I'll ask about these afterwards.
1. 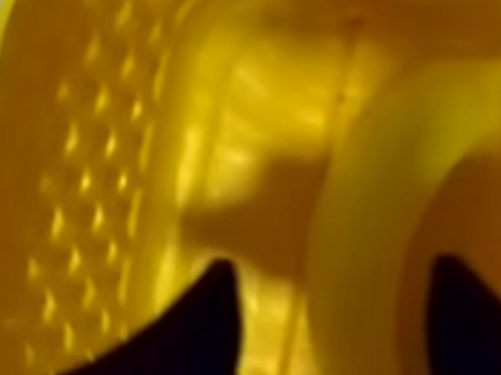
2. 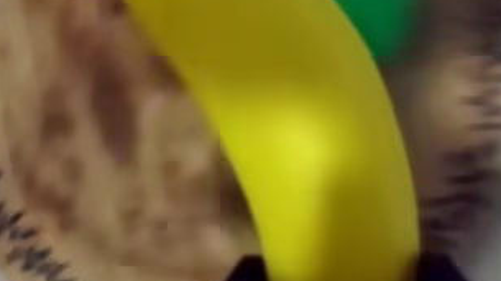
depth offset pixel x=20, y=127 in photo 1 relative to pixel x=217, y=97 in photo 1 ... -6.5cm.
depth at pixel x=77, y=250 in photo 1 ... 18.9cm.
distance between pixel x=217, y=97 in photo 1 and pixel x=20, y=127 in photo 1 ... 8.5cm.
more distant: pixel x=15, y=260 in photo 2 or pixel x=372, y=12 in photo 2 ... Pixel x=15, y=260 in photo 2.
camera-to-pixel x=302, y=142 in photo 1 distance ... 22.1cm.
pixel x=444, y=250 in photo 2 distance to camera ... 27.3cm.
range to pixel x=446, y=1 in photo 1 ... 18.7cm.
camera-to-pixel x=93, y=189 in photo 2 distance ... 31.5cm.
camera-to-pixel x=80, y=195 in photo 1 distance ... 18.7cm.
